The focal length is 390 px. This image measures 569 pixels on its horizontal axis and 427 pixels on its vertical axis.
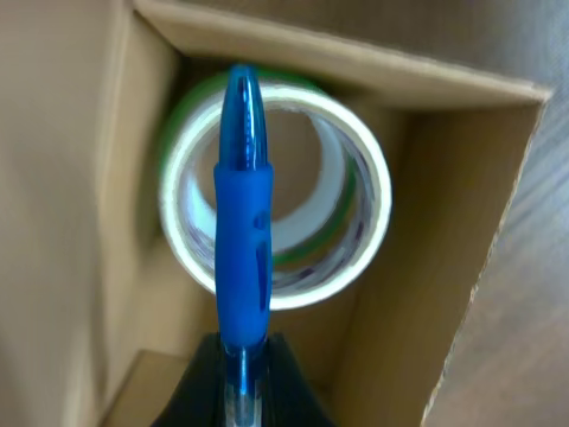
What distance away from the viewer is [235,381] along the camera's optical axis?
8.1cm

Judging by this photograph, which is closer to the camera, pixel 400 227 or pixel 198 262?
pixel 198 262

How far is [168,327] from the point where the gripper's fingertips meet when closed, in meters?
0.168

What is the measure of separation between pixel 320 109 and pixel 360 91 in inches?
1.79

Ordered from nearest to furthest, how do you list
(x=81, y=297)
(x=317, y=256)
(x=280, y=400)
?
(x=280, y=400) < (x=81, y=297) < (x=317, y=256)

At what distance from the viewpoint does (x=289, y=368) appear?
0.239ft

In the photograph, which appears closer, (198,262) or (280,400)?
(280,400)

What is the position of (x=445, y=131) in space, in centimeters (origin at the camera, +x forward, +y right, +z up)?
(18.9, 7.5, 3.9)

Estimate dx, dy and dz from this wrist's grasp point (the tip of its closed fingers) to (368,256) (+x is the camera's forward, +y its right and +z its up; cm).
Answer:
(7.3, 4.5, 1.6)

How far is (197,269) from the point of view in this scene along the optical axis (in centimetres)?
15.7

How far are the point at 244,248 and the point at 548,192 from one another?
9.01 inches

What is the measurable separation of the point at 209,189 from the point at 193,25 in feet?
0.332

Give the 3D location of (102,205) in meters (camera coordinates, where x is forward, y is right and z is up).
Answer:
(0.138, -0.068, 0.003)

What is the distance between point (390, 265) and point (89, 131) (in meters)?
0.164

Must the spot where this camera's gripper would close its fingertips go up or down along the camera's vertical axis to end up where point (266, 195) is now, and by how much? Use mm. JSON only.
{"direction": "up", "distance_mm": 38}

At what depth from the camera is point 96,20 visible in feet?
0.411

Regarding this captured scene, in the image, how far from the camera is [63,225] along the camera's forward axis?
0.141 metres

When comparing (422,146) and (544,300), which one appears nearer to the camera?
(422,146)

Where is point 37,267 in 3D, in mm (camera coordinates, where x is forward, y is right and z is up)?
(147, -101, -22)

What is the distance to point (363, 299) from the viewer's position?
0.239 metres

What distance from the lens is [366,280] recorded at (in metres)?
0.240

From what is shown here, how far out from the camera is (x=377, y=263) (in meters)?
0.232

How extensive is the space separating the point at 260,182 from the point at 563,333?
10.77 inches

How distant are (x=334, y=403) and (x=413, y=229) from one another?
12.7 centimetres

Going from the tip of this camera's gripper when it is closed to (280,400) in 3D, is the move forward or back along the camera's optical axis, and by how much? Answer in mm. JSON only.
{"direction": "back", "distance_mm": 32}

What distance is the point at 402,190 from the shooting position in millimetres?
220

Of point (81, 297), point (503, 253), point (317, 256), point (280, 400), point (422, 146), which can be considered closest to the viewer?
point (280, 400)
